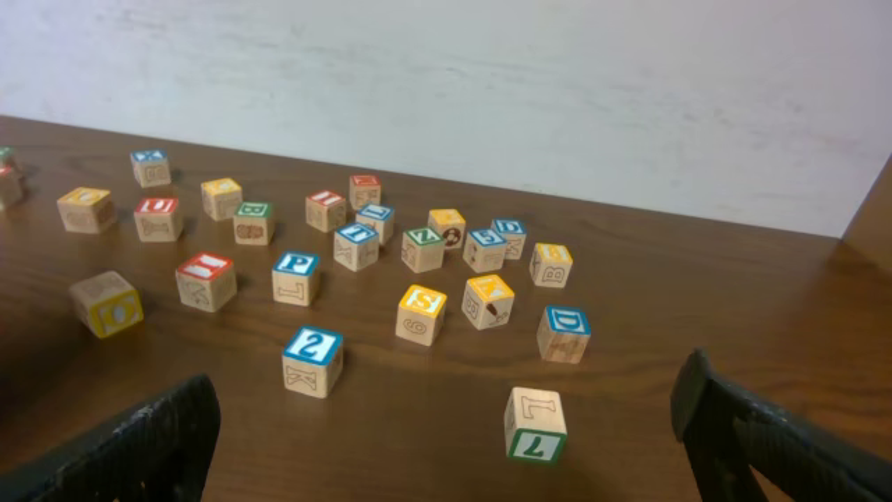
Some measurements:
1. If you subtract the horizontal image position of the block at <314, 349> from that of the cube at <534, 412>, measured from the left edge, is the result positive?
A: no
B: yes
B
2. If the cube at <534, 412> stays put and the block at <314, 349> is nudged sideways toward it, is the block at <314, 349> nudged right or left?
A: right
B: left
A
